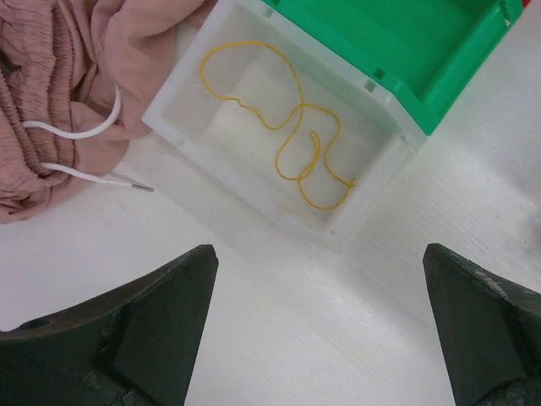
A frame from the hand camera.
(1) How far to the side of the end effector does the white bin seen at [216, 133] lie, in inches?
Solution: left 3.8
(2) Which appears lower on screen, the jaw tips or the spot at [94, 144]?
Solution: The jaw tips.
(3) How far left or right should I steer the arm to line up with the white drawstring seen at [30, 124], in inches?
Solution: left 9.5
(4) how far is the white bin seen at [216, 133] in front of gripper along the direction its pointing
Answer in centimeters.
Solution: 18.6
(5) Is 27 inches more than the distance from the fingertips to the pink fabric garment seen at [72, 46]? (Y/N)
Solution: Y.
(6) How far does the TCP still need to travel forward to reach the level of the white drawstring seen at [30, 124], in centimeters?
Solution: 16.3
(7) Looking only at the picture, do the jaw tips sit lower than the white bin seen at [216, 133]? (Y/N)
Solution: Y.
